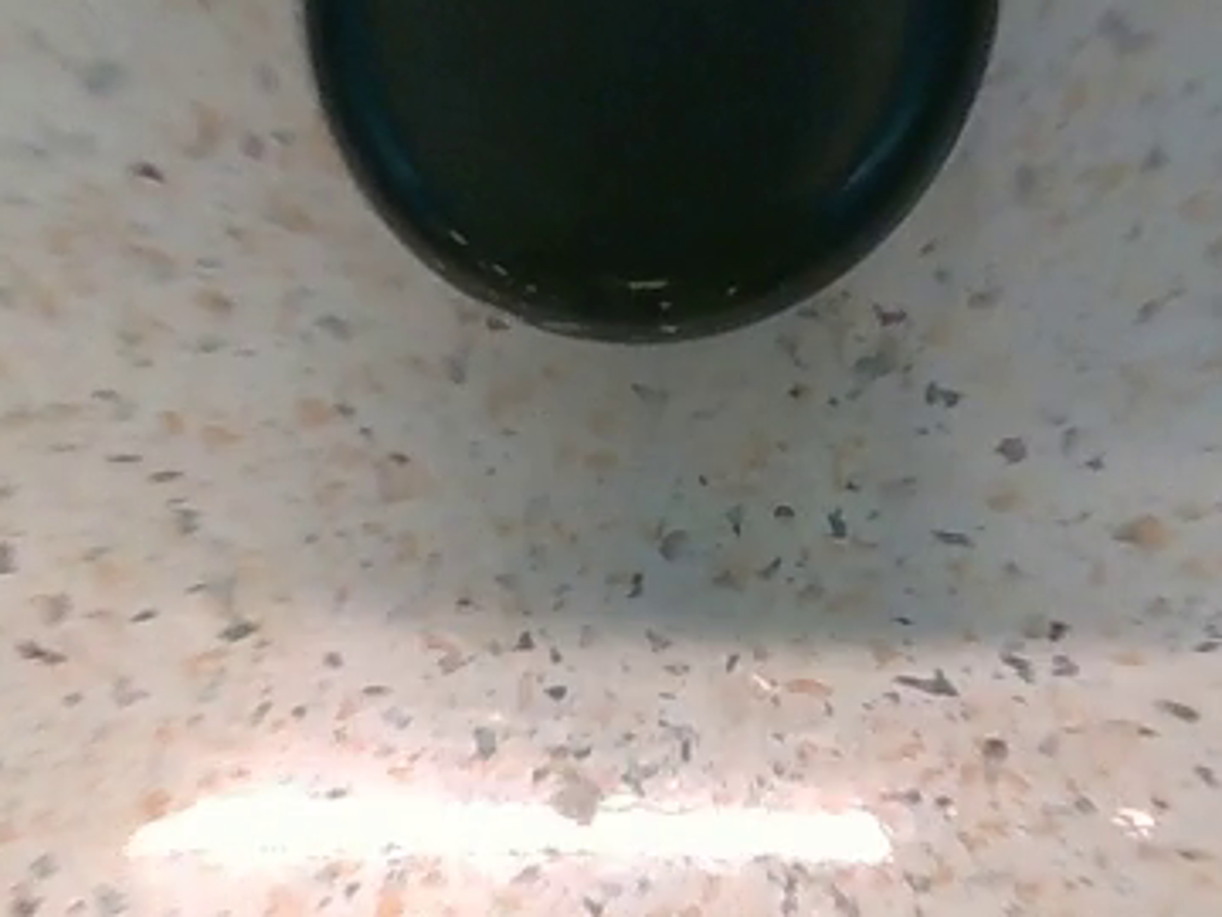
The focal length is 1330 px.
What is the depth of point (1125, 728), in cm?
12.1
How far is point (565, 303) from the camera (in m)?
0.10
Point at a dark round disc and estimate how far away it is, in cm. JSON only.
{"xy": [653, 35], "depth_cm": 8.9}
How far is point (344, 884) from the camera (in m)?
0.14
